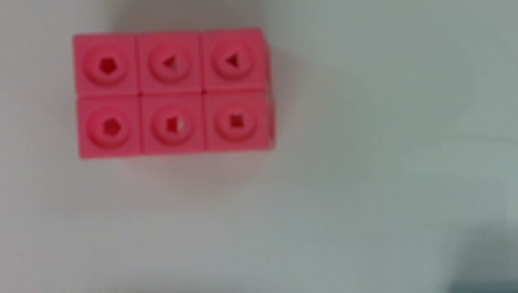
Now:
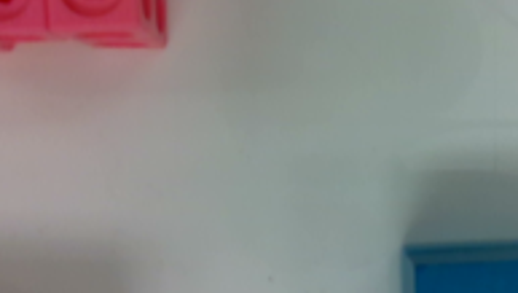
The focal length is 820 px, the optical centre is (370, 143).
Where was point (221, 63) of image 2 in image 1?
[314, 160]
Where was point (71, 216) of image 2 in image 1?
[204, 274]
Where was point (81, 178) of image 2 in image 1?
[212, 246]
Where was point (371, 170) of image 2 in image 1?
[425, 240]
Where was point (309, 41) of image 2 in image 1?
[379, 144]
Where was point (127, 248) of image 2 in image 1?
out of view
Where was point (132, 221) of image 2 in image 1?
[249, 278]
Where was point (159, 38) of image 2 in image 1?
[272, 146]
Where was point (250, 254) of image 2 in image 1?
out of view
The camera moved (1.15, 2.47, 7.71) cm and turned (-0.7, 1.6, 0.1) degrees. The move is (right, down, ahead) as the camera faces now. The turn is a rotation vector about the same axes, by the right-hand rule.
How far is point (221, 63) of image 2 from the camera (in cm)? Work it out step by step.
In image 1: (314, 160)
Lens distortion: small
With the camera's turn undone = (314, 160) rotated by (0.7, -1.6, -0.1) degrees = (291, 150)
Shift in y = 150 - 63 = 87 px
Pixels from centre = 150 - 143 = 7 px
Depth = (focal length * move down - pixels from centre * move ahead) / shift = (820 * 2.47 - 7 * 7.71) / 87 = (2025.4 - 53.97) / 87 = 1971.43 / 87 = 22.7 cm
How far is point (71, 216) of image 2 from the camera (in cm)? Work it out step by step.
In image 1: (204, 274)
Lens distortion: small
With the camera's turn undone = (204, 274) rotated by (0.7, -1.6, -0.1) degrees = (181, 265)
Shift in x = 181 - 71 = 110 px
Pixels from centre = 181 - 370 = -189 px
Depth = (focal length * move right - pixels from centre * move ahead) / shift = (820 * 1.15 - (-189) * 7.71) / 110 = (943 - (-1457.19)) / 110 = 2400.19 / 110 = 21.8 cm
